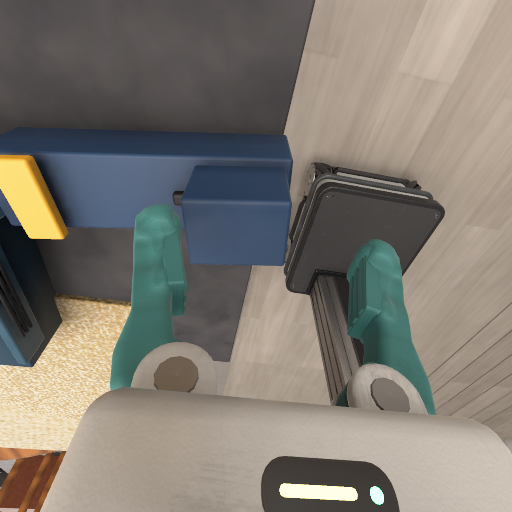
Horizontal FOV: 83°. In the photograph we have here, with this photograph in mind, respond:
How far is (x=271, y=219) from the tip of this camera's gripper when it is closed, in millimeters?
19

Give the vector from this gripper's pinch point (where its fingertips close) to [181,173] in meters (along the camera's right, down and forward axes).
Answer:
(-0.048, -0.042, 0.042)

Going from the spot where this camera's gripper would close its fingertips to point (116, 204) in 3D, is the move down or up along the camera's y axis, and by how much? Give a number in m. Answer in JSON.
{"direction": "up", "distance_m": 0.026}

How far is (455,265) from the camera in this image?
1325 mm

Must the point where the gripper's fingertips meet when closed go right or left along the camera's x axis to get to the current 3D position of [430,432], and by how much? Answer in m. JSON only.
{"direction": "right", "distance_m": 0.024}

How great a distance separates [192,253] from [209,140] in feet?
0.251

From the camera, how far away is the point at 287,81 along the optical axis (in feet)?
0.572

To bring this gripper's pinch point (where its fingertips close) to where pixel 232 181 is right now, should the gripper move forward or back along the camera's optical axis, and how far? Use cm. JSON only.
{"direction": "forward", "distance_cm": 2.4}

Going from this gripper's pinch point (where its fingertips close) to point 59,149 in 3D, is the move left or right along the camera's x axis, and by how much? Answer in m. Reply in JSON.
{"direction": "left", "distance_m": 0.115}

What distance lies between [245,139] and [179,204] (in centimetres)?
5.9

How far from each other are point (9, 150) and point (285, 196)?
6.05 inches

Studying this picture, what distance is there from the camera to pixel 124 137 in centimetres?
17.9

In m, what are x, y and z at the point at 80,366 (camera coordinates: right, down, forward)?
(-0.227, 0.143, 0.371)

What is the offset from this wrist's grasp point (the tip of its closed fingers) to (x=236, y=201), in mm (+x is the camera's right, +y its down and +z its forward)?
(-15, -19, 9)

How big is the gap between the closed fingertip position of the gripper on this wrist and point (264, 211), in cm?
1.9

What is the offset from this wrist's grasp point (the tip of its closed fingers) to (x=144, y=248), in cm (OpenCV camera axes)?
(-4.2, 0.3, -2.8)

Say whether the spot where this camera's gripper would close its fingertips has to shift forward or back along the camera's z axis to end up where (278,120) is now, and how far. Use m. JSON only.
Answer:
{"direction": "forward", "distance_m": 0.066}

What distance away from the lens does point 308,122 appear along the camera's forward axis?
93.2cm

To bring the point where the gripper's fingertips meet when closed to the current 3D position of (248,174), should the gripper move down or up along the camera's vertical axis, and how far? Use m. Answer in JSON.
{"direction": "up", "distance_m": 0.038}

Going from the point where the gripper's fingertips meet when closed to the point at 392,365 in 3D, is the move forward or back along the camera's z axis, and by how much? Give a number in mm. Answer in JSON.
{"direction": "back", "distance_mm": 45}
